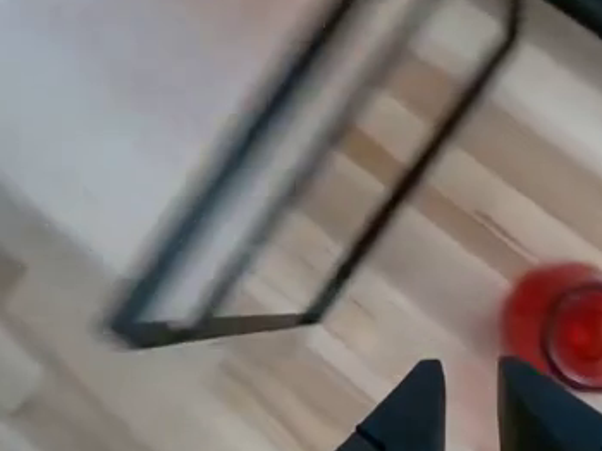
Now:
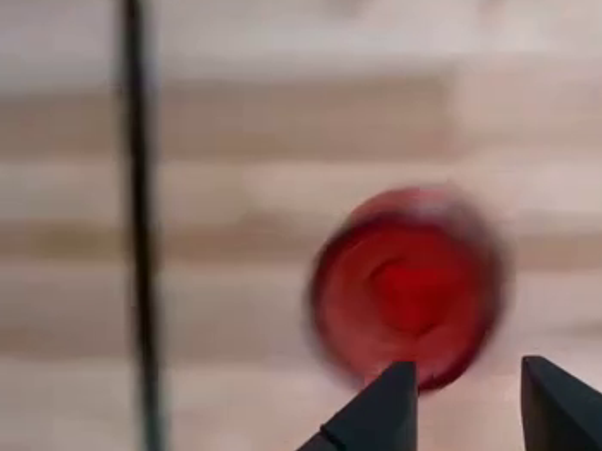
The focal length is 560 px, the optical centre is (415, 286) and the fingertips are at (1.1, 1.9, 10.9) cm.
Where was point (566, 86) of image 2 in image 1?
out of view
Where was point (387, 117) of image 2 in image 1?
out of view
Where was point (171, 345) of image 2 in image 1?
[381, 253]
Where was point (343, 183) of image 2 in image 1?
[555, 236]
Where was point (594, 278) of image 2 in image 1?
out of view
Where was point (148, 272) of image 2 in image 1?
[399, 203]
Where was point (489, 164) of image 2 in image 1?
out of view
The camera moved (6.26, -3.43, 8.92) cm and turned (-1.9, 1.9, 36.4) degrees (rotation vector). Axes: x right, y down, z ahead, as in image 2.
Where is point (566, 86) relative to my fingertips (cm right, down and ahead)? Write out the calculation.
Match in image 1: out of view, so can't triangulate
Depth by eye ≈ 21.9 cm
Right of the camera = (x - centre x) · depth / focal length = (566 - 415) · 21.9 / 560 = 5.9 cm
Down from the camera = (y - centre y) · depth / focal length = (86 - 286) · 21.9 / 560 = -7.8 cm
Offset = (right, down, depth) - fingertips = (5.9, -7.8, 21.9) - (1.1, 1.9, 10.9) = (4.8, -9.7, 11.0) cm
Would the fingertips close on that exact spot? no
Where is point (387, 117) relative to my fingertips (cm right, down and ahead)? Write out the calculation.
Match in image 1: out of view, so can't triangulate
Depth by eye ≈ 22.5 cm
Right of the camera = (x - centre x) · depth / focal length = (387 - 415) · 22.5 / 560 = -1.1 cm
Down from the camera = (y - centre y) · depth / focal length = (117 - 286) · 22.5 / 560 = -6.8 cm
Offset = (right, down, depth) - fingertips = (-1.1, -6.8, 22.5) - (1.1, 1.9, 10.9) = (-2.2, -8.7, 11.6) cm
Would the fingertips close on that exact spot? no
